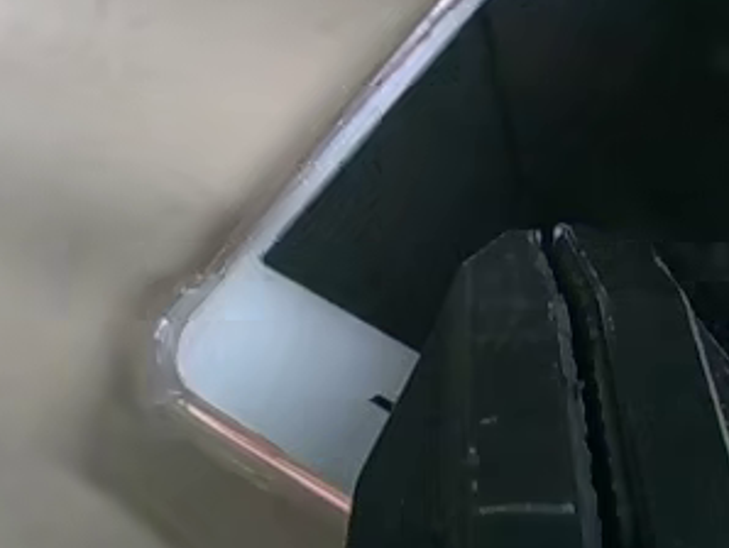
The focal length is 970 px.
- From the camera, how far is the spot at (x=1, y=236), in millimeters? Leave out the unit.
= 115
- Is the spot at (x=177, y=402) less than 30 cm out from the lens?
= Yes
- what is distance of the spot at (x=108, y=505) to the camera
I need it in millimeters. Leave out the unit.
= 102
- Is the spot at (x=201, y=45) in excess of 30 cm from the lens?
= No
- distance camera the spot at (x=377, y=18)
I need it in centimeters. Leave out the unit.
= 13.0
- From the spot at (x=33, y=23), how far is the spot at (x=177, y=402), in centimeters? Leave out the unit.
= 5.8
